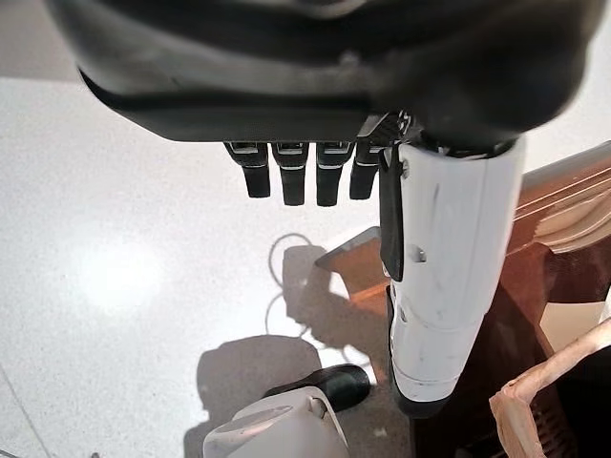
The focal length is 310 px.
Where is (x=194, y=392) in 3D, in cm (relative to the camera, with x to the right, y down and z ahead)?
(-19.3, 27.3, 50.1)

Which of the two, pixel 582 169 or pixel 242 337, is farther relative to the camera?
pixel 242 337

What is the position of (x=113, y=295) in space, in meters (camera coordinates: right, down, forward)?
(-0.352, 0.125, 0.544)

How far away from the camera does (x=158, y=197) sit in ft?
2.003

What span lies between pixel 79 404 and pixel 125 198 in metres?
0.354

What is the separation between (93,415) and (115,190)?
1.281ft

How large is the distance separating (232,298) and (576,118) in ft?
2.940

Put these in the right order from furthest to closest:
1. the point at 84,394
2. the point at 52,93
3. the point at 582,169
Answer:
the point at 52,93, the point at 84,394, the point at 582,169

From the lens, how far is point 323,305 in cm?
56.0

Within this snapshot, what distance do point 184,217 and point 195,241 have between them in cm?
5.6

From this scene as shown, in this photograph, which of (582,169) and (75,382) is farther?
(75,382)

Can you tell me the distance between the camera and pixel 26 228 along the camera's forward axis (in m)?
0.577

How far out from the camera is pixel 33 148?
633 mm

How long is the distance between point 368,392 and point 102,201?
1.965 feet

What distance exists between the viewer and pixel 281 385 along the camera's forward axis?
1.676 ft

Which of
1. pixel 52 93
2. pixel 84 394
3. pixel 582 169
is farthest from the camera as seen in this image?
pixel 52 93

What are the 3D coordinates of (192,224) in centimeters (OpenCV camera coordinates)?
(-23.4, 0.2, 59.7)

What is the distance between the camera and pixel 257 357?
0.523 m

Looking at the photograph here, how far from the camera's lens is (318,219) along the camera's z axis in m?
0.619

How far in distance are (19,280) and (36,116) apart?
354mm

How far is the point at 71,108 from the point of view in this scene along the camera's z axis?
0.670 m

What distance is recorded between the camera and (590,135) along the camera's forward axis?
0.738 m

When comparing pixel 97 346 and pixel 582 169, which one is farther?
pixel 97 346
